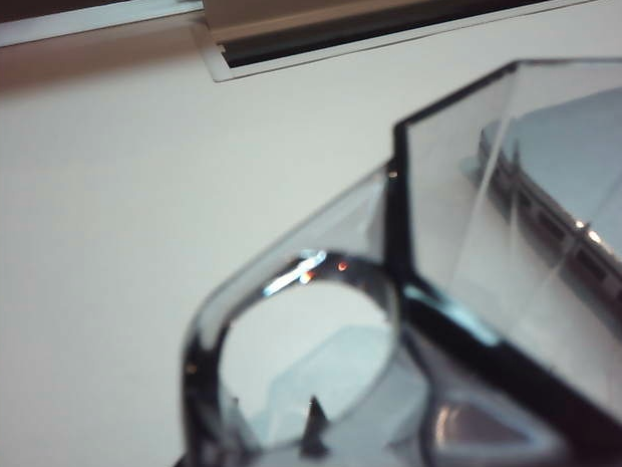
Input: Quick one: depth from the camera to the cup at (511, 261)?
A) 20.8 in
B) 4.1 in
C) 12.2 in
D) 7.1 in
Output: D
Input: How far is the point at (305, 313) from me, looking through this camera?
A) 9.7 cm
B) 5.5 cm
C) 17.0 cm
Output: C
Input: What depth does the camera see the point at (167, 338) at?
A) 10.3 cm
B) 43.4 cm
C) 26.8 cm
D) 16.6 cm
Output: D
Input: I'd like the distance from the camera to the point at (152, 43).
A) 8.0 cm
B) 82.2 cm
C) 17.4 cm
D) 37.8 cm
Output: D
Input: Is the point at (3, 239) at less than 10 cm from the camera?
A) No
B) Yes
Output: A
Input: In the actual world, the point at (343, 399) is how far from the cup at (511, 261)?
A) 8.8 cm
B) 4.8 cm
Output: A
